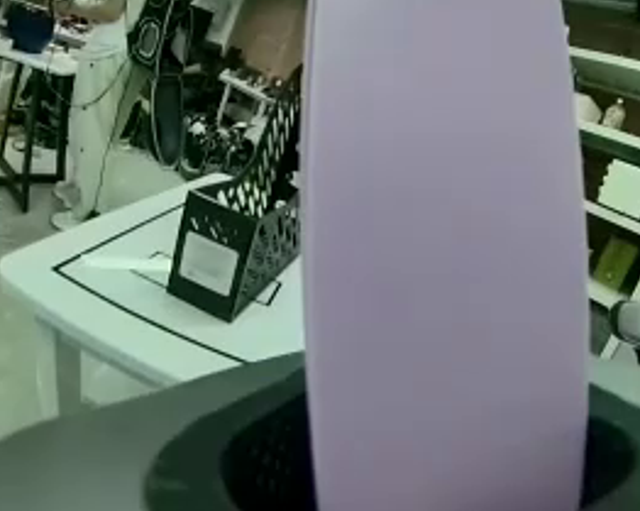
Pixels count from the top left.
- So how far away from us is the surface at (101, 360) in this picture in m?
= 0.37
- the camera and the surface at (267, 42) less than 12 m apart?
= yep
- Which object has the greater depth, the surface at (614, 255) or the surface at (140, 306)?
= surface at (614, 255)
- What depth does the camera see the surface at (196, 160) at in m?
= 3.05
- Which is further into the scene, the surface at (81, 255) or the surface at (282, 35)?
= surface at (282, 35)
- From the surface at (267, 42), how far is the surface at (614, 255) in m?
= 5.75
